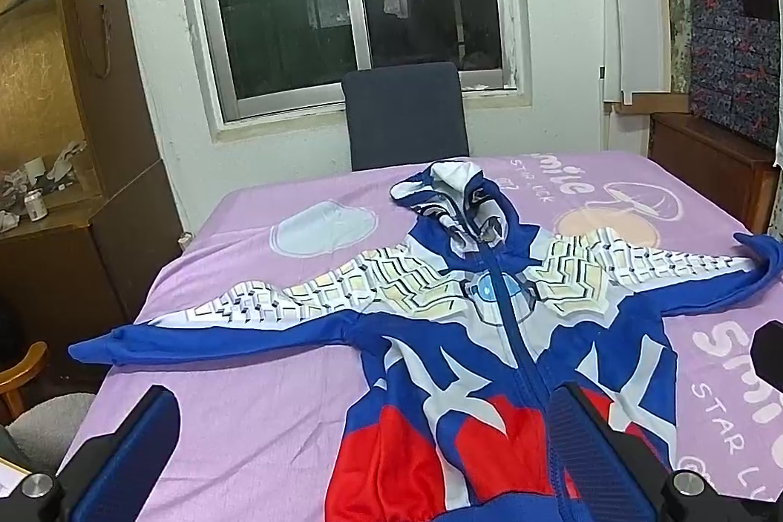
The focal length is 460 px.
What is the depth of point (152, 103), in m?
1.46
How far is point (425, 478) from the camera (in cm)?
27.7
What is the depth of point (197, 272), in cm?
60.5
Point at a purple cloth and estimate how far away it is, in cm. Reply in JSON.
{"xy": [246, 468], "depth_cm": 32.9}
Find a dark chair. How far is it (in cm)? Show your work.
Pixel: (405, 115)
Edge pixels: (347, 121), (463, 107)
Size in pixels = √((463 − 347)² + (121 − 107)²) = 117 px
True size ≈ 39.0 cm
Depth = focal length × true size / size in pixels = 460 × 39.0 / 117 = 153.3 cm
